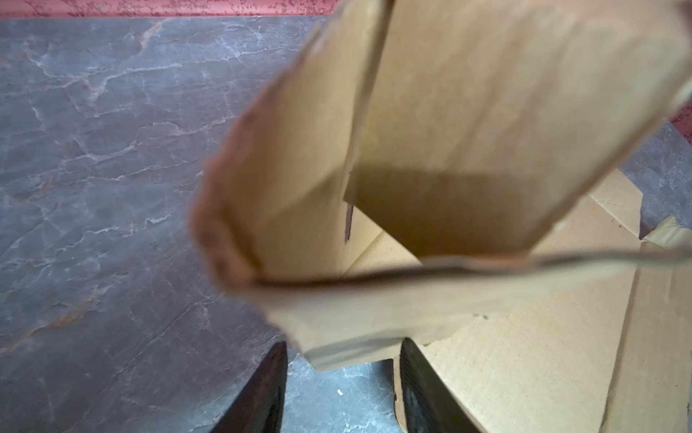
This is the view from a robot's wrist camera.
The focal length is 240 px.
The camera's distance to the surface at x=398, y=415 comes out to 15.8 centimetres.
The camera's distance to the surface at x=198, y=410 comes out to 13.9 centimetres.
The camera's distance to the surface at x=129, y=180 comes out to 17.9 centimetres.
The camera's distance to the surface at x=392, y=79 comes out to 5.1 centimetres.
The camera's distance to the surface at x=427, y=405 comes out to 6.6 centimetres.
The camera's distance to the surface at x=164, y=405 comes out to 13.7 centimetres.
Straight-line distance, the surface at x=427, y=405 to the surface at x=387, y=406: 11.7 centimetres.
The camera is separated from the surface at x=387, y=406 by 15.9 centimetres.
